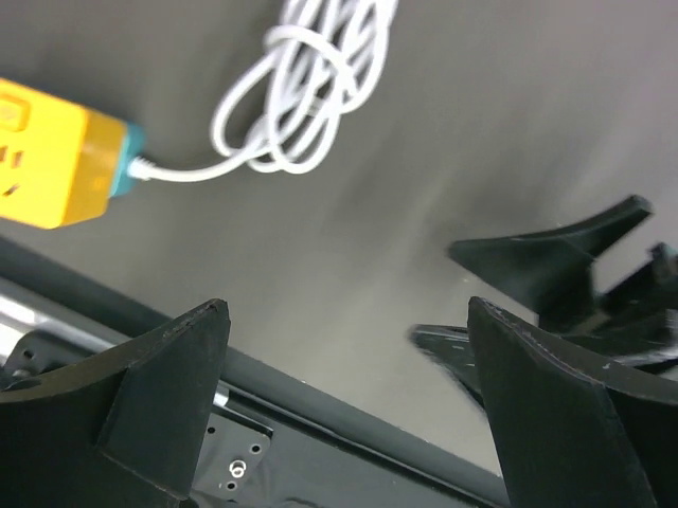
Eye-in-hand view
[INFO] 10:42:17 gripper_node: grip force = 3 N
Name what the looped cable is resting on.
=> A grey surface.
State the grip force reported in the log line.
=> The log line reports a grip force of 3 N.
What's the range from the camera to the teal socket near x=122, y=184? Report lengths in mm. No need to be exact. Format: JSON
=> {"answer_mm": 268}
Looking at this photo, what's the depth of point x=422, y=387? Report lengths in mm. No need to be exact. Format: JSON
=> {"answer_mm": 368}
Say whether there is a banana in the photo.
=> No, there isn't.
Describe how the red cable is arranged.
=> The cable is white, not red, and it is bundled in loose loops.
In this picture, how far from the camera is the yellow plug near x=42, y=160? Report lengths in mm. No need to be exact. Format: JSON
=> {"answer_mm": 193}
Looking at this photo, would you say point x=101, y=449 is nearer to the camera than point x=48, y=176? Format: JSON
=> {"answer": true}
